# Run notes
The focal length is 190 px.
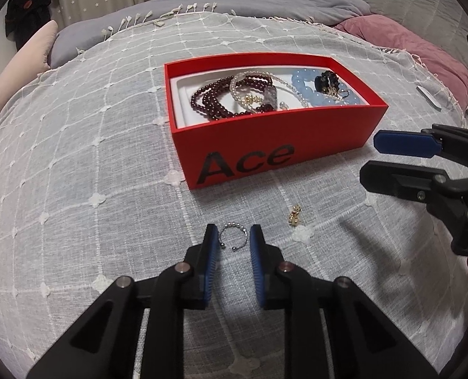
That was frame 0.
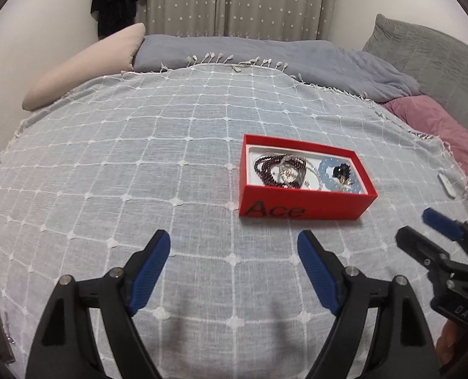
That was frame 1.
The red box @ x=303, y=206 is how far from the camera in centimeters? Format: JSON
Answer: {"answer_cm": 21.5}
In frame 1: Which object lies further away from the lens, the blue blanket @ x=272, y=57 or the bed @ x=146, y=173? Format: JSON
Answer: {"answer": "blue blanket"}
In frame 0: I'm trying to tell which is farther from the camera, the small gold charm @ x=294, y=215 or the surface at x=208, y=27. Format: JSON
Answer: {"answer": "surface at x=208, y=27"}
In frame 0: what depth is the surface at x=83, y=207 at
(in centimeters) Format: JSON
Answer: {"answer_cm": 12.7}
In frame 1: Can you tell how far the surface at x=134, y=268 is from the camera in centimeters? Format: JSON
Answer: {"answer_cm": 7.7}
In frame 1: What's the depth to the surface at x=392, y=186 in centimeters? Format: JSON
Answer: {"answer_cm": 29.3}
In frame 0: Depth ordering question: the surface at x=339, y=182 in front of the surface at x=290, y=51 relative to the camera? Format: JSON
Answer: {"answer": true}
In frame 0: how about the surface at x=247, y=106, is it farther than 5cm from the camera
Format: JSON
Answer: {"answer": true}
